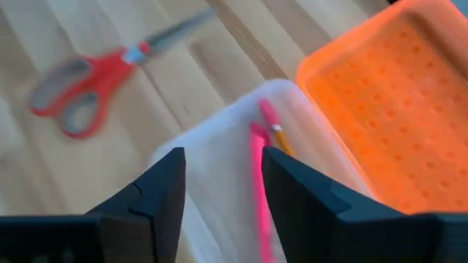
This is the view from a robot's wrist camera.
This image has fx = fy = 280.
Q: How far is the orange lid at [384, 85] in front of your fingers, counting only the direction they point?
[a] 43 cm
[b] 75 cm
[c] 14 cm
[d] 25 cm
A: c
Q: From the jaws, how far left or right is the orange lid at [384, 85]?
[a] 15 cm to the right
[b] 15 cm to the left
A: a
